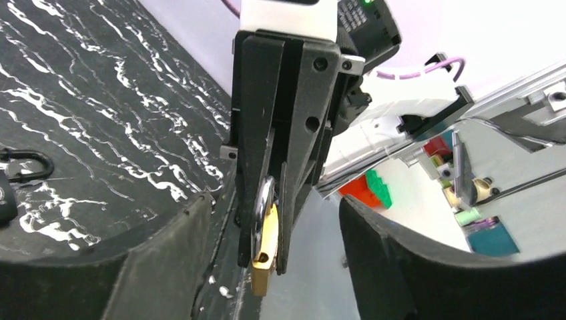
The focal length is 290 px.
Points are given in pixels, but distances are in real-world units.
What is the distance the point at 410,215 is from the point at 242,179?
9.576ft

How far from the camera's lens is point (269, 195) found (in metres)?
0.148

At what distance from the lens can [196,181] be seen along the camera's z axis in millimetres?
532

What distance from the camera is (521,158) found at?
2.685 meters

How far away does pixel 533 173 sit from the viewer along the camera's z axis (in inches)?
100.20

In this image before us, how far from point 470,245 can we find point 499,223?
0.276 m

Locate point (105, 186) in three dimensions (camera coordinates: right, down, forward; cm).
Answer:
(-23.6, 3.2, 39.1)

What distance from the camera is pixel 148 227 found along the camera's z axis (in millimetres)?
95

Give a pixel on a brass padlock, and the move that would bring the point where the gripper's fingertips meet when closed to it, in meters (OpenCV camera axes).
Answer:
(265,256), offset (-0.003, 0.025, -0.017)

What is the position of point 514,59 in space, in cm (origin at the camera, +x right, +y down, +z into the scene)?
(55.8, -24.4, 67.3)

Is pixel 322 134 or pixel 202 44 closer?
pixel 322 134

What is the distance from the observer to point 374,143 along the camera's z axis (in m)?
0.515

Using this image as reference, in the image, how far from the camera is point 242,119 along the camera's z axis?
161 millimetres

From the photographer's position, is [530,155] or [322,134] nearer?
[322,134]

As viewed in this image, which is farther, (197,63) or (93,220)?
(197,63)

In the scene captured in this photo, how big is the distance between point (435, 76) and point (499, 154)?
3162 millimetres

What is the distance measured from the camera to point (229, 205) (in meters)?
0.575

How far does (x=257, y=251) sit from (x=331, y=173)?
2.681ft
